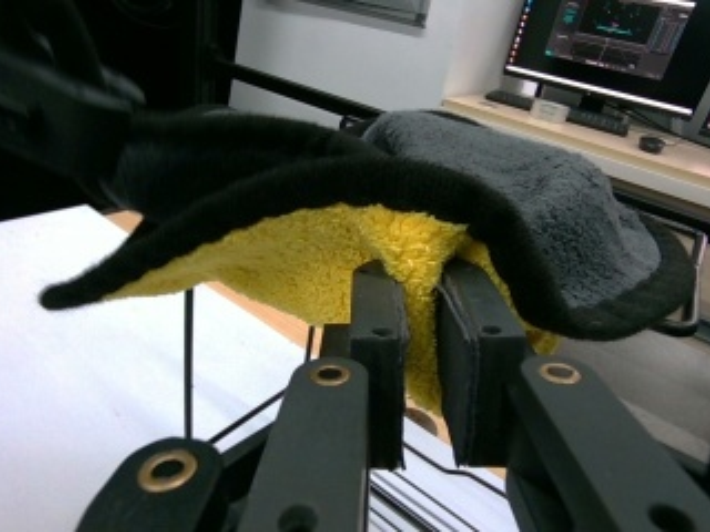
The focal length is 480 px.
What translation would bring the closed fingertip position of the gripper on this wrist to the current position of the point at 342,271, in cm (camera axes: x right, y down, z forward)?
(-1.6, -0.5, 1.0)

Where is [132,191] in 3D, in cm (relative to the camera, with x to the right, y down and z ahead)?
(-6.5, -2.2, 14.2)

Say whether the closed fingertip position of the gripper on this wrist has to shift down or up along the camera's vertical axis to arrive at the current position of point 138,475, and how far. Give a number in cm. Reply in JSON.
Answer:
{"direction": "down", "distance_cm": 1.7}

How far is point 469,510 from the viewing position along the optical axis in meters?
0.362

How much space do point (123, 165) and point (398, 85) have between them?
1427mm

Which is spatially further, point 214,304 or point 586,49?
point 586,49

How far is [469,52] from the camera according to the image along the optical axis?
1.409 metres

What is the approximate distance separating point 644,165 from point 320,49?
3.380 ft

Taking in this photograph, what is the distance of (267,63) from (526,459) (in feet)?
6.048

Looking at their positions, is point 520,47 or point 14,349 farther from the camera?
point 520,47

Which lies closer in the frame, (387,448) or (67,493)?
(387,448)

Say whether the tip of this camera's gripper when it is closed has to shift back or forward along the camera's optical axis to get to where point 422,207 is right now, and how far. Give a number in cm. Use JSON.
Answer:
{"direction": "back", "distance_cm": 1.9}

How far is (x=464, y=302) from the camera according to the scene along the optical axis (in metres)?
0.084

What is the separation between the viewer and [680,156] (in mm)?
1244

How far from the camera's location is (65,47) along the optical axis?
13.0cm

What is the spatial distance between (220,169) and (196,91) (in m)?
1.529

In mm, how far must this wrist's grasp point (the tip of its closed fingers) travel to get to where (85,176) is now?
92

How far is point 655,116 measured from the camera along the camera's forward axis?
4.888 ft

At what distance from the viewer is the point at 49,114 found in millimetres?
123

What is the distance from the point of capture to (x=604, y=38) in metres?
1.466

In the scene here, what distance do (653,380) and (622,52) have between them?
107.8cm

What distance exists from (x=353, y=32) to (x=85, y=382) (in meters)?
1.366

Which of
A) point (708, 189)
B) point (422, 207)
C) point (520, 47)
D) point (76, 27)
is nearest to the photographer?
point (422, 207)

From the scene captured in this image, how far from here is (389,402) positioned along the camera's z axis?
75 mm

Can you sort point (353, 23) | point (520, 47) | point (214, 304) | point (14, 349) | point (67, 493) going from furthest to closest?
point (520, 47)
point (353, 23)
point (214, 304)
point (14, 349)
point (67, 493)

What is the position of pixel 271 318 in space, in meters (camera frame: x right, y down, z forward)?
(-0.096, 0.060, 0.563)

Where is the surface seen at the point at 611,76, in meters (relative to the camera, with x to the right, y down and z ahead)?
(0.810, -0.599, 1.485)
